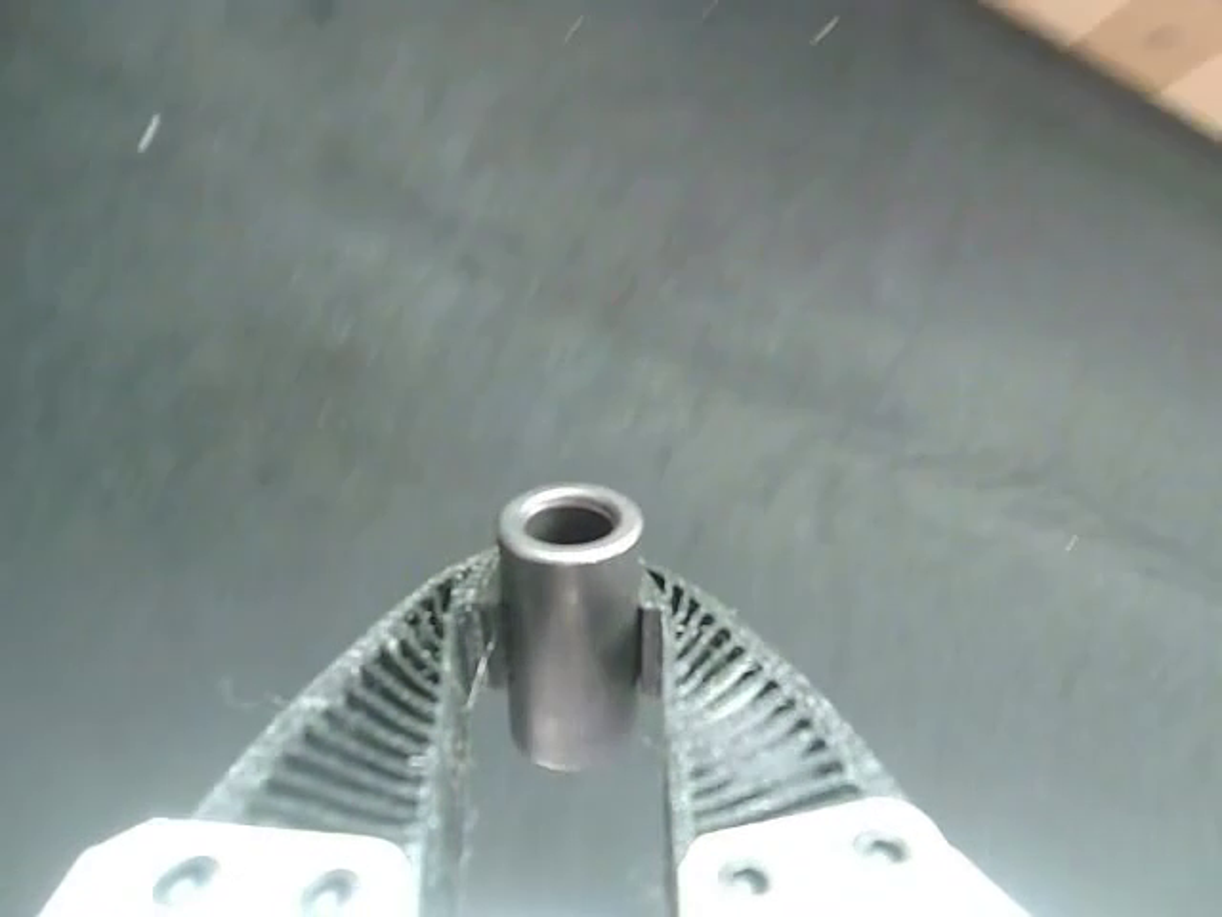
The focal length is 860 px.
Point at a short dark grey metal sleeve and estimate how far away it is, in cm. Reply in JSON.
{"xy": [569, 640], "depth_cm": 11.6}
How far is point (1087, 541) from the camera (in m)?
0.266
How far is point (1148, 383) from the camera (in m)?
0.291
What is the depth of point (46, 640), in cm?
17.3
